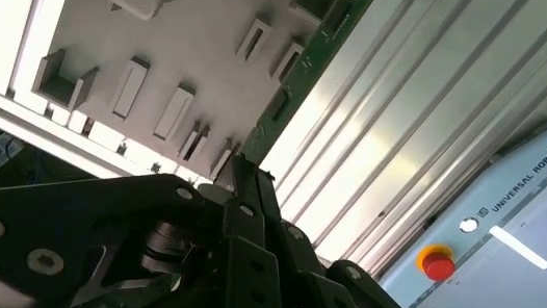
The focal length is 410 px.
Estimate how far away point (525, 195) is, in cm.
39.0
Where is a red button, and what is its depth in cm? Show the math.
Location: (437, 264)
Endpoints: (423, 266), (454, 266)
Size in the image = 454 − 423 = 31 px
Actual size ≈ 2.9 cm
Distance = focal length × actual size ÷ size in the image = 410 × 2.9 ÷ 31 = 38.4 cm
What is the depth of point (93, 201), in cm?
9.5
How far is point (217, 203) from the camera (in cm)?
13.1
